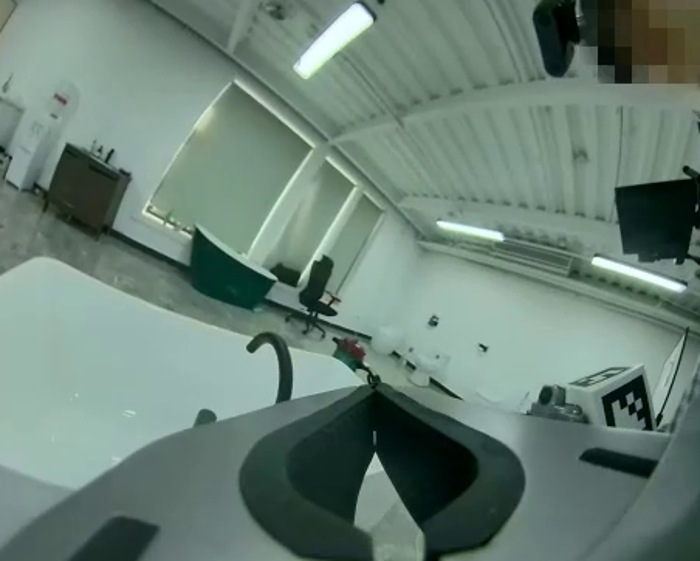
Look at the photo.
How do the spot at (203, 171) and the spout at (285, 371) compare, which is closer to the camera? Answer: the spout at (285, 371)
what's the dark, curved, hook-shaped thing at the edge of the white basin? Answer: it looks like a faucet.
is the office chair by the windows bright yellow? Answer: no, the office chair by the windows is black.
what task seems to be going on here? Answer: it's not clear, but the gripper is next to a white basin and doesn't seem to be holding anything.
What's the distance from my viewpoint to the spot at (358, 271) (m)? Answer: approximately 4.68 meters
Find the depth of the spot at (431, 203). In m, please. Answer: approximately 3.76 meters
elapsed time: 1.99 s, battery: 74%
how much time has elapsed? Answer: 1.99 s have elapsed.
